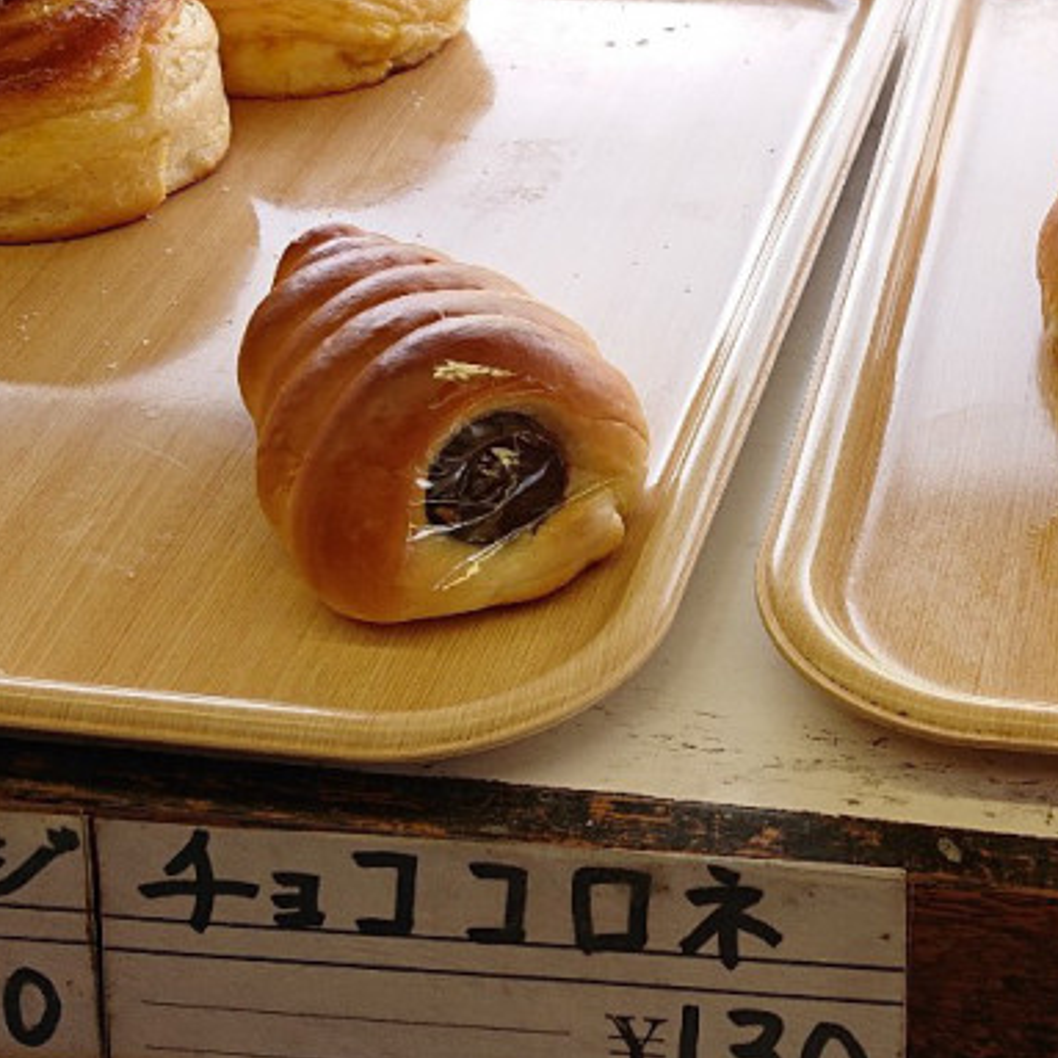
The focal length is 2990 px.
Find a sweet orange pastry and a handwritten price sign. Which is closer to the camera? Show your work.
Sweet orange pastry: at (31, 87), depth ≈ 67.2 cm
Handwritten price sign: at (509, 976), depth ≈ 50.4 cm
Depths: 50.4 < 67.2
Closer: handwritten price sign
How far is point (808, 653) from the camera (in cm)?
52.5
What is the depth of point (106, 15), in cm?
68.3
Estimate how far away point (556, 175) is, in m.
0.69
